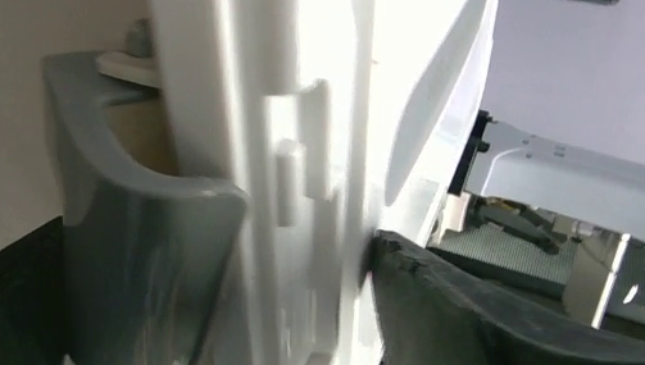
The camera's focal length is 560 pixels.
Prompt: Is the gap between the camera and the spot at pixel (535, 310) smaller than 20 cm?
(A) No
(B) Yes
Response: B

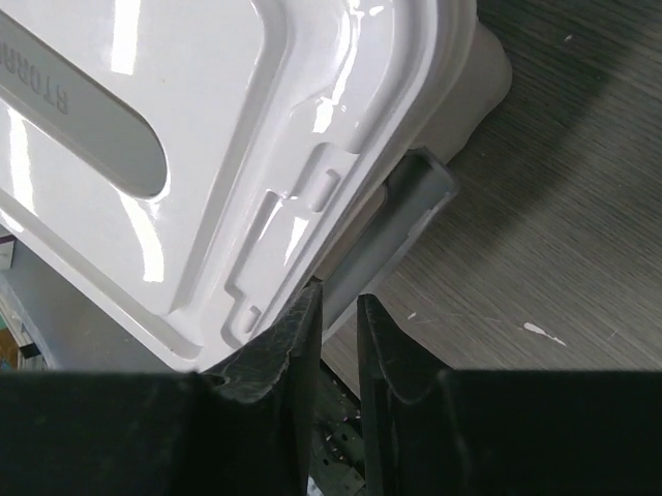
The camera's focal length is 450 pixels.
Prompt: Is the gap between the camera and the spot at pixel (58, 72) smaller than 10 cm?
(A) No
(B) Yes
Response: A

